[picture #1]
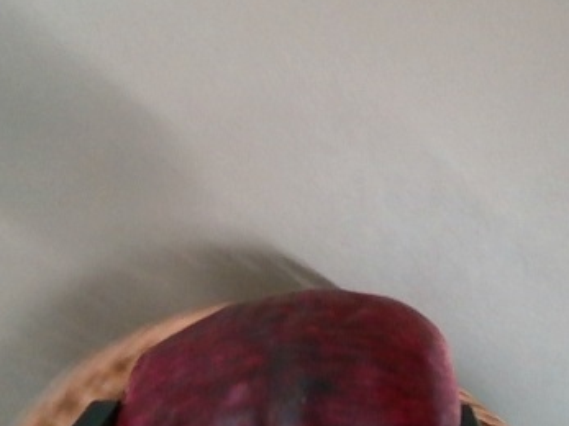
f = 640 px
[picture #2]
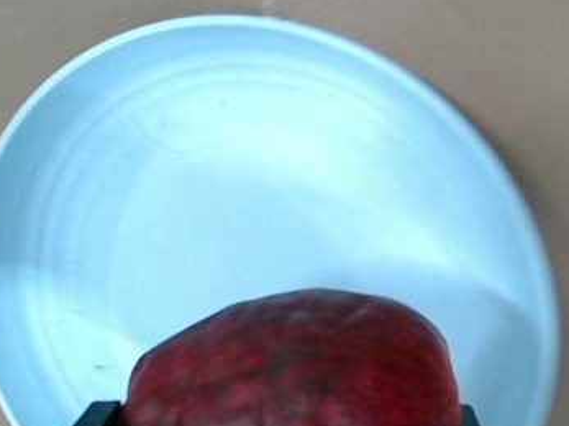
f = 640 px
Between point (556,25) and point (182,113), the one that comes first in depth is point (556,25).
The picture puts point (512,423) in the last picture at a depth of 19.8 cm.
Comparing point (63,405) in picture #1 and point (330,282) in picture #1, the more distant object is point (330,282) in picture #1.
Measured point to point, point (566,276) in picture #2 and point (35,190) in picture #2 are 18.2 cm apart.
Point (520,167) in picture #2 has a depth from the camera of 19.5 cm.
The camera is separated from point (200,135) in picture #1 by 32.6 cm.
